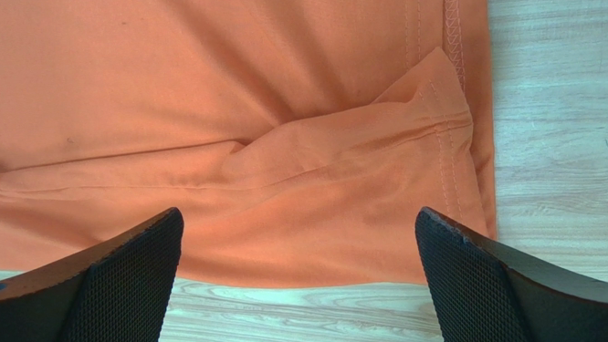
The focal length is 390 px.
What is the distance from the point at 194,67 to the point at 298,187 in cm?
9.4

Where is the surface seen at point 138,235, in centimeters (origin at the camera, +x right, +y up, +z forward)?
(-4.7, -1.8, 11.1)

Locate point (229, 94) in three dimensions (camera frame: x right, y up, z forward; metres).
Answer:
(-0.044, 0.046, 0.232)

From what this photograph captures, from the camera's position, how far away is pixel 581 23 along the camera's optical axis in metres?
0.169

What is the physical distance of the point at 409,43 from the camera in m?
0.192

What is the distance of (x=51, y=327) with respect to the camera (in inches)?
2.84

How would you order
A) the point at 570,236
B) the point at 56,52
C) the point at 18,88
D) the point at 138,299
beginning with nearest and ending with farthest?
the point at 138,299
the point at 570,236
the point at 56,52
the point at 18,88

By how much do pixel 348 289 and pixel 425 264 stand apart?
0.125 m

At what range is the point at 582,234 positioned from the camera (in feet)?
0.654

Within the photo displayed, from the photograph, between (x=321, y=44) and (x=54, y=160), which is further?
(x=54, y=160)

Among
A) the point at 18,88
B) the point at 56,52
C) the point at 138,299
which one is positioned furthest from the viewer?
the point at 18,88

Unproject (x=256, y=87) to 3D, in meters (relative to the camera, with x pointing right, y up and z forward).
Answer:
(-0.028, 0.048, 0.226)

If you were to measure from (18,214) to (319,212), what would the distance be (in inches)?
10.70

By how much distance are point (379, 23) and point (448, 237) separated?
12.1cm

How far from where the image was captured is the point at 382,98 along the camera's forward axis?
0.663 feet

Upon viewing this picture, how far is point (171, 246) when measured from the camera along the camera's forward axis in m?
0.135

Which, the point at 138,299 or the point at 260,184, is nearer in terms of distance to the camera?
the point at 138,299

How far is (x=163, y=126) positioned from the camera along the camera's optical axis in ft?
0.837

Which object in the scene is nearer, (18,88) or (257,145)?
(257,145)

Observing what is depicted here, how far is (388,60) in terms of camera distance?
0.198 m

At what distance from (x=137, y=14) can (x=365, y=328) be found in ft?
0.806

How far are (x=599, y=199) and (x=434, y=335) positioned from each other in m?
0.123

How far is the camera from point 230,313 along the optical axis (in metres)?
0.296
